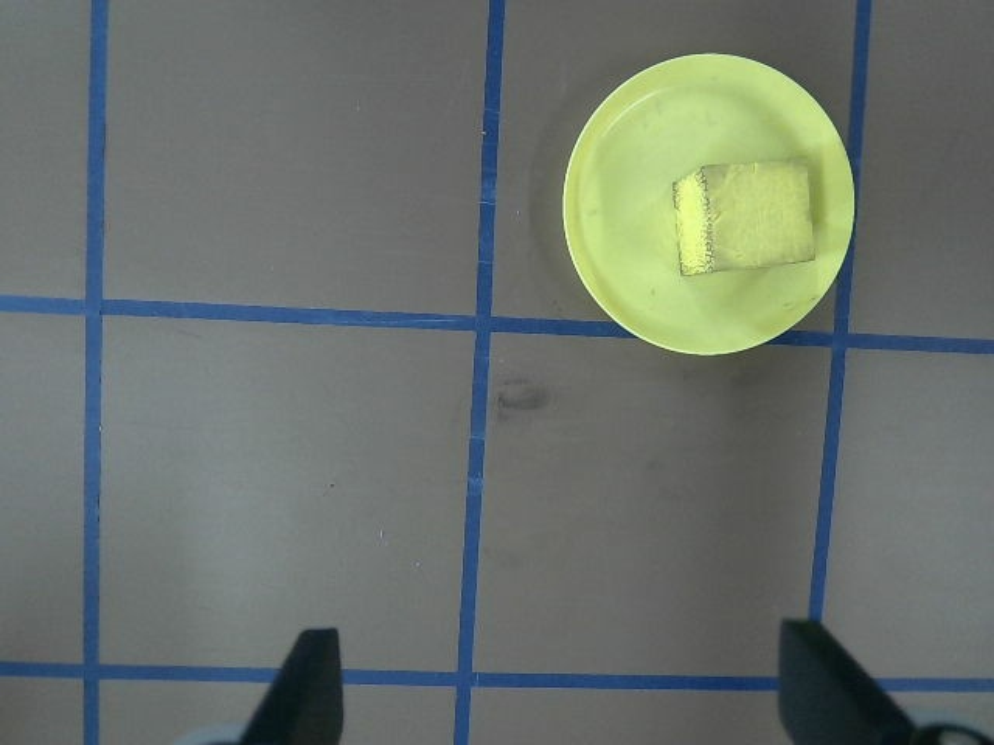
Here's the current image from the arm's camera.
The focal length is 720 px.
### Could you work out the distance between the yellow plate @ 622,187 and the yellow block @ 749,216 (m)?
0.088 m

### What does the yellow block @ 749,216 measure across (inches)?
3.1 in

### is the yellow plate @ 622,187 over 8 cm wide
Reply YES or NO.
YES

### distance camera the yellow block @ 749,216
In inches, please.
15.9 in

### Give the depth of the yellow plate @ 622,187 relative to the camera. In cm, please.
45.9 cm

